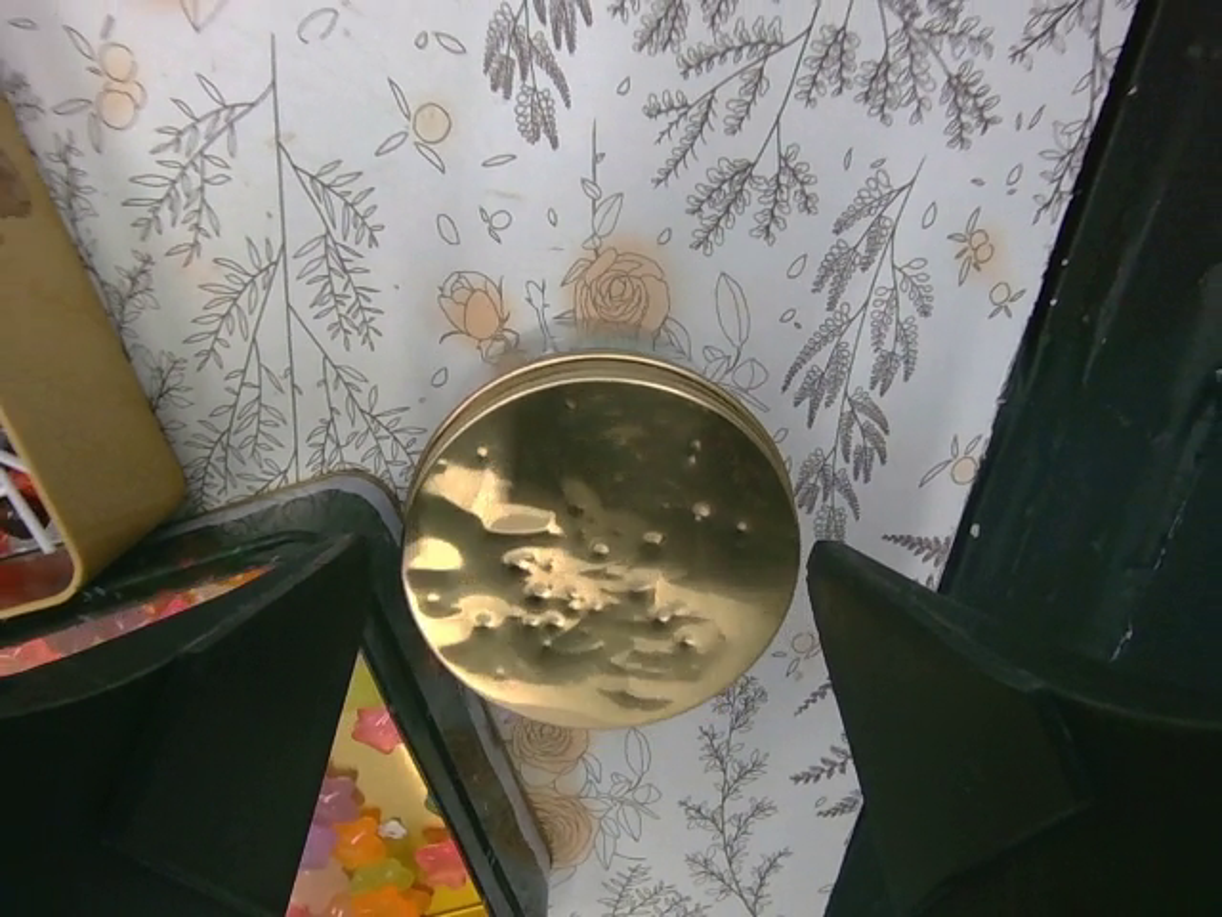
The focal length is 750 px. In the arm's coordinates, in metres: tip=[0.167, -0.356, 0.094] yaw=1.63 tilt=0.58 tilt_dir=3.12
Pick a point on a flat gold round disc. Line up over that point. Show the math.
Flat gold round disc: at (602, 537)
Going straight down, the gripper lands at: (588, 548)
Error right in the picture ≈ 0.003 m
Error up in the picture ≈ 0.003 m
Picture right, in the arm's axes = (cos(yaw), sin(yaw)) = (cos(1.63), sin(1.63)) = (-0.059, 0.998)
Picture up, in the arm's axes = (-sin(yaw), cos(yaw)) = (-0.998, -0.059)
Move = error right · picture right + error up · picture up = 0.003 · (-0.059, 0.998) + 0.003 · (-0.998, -0.059) = (-0.003, 0.003) m
Goal = tip + move = (0.167, -0.356) + (-0.003, 0.003) = (0.164, -0.353) m
Length of the move = √((-0.003)² + 0.003²) = 0.004 m
Already lined up (within 0.02 m)? 0.004 < 0.02, so yes
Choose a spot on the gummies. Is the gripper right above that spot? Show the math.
Gummies: at (361, 831)
Going straight down, the gripper lands at: (588, 548)
Error right in the picture ≈ -0.075 m
Error up in the picture ≈ -0.132 m
Picture right, in the arm's axes = (cos(yaw), sin(yaw)) = (cos(1.63), sin(1.63)) = (-0.059, 0.998)
Picture up, in the arm's axes = (-sin(yaw), cos(yaw)) = (-0.998, -0.059)
Move = error right · picture right + error up · picture up = -0.075 · (-0.059, 0.998) + (-0.132) · (-0.998, -0.059) = (0.136, -0.067) m
Goal = tip + move = (0.167, -0.356) + (0.136, -0.067) = (0.303, -0.423) m
Length of the move = √(0.136² + (-0.067)²) = 0.152 m
Lined up (within 0.02 m)? 0.152 ≥ 0.02, so no
